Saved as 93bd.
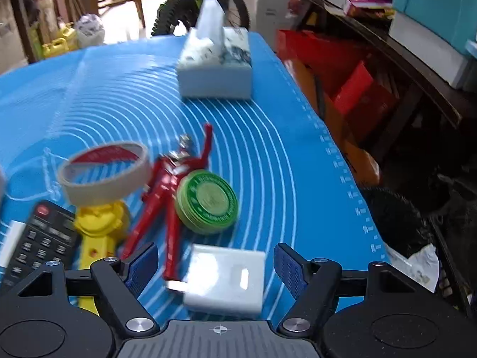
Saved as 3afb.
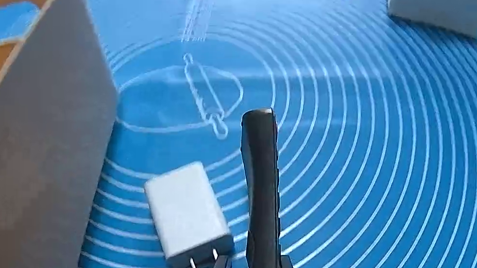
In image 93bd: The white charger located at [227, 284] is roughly 5 centimetres across.
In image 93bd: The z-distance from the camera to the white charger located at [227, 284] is 16 centimetres.
